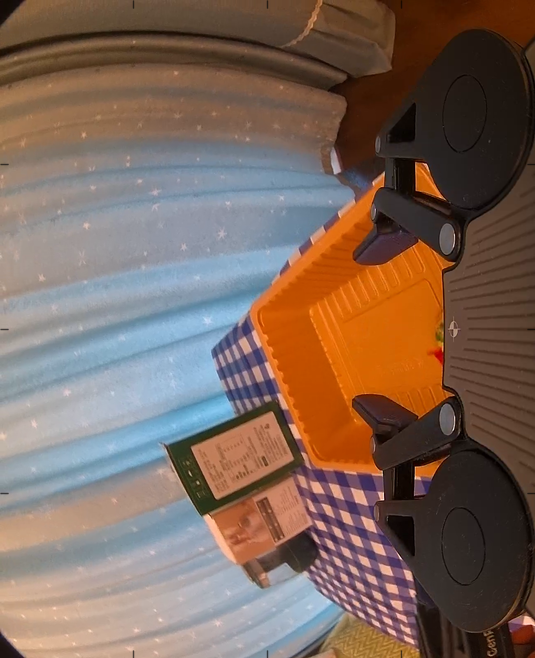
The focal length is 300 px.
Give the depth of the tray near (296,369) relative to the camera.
36.9cm
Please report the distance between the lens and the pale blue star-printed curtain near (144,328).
72.7cm
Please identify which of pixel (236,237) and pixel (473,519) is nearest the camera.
pixel (473,519)
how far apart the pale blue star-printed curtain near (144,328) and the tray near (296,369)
51.8cm
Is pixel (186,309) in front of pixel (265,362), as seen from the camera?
no
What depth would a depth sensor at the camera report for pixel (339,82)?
95.4cm
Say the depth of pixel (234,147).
87.9cm
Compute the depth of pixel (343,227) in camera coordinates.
21.9cm
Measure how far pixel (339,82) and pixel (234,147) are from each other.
57.9cm
